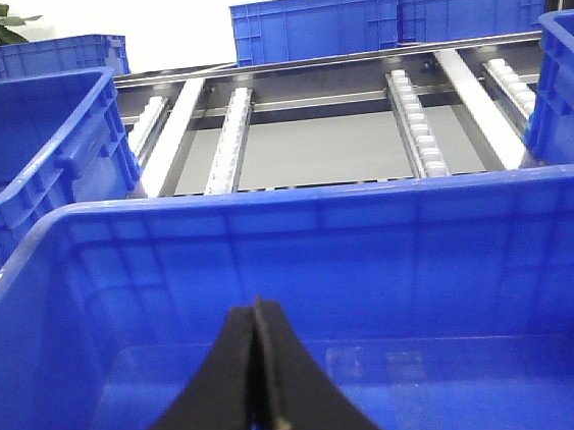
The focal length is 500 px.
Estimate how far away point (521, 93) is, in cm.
80.8
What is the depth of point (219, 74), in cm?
104.1
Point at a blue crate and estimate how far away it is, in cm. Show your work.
Location: (353, 20)
Opposite edges: (235, 37), (395, 15)
Size in pixels = √((395 - 235)² + (37 - 15)²) = 162 px
Actual size ≈ 42.5 cm
Distance = focal length · actual size / size in pixels = 500 · 42.5 / 162 = 131.2 cm
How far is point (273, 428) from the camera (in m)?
0.07
